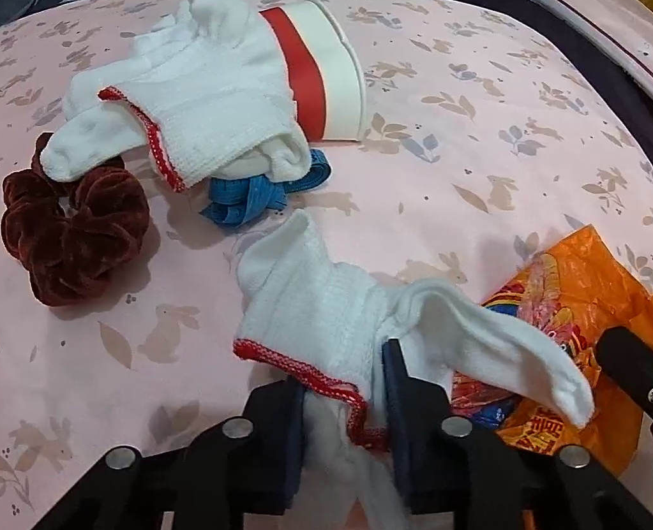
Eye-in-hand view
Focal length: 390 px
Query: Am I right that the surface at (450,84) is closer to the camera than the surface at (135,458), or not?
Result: No.
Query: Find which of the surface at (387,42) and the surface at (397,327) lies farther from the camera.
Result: surface at (387,42)
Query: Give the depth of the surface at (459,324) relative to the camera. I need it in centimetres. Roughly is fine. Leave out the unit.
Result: 11
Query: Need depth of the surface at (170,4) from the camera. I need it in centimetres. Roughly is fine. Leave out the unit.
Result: 26
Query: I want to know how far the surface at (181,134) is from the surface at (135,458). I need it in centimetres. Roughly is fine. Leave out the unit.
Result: 9
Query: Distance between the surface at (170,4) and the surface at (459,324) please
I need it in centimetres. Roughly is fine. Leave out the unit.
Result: 33
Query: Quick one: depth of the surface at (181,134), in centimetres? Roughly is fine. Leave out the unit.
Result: 11
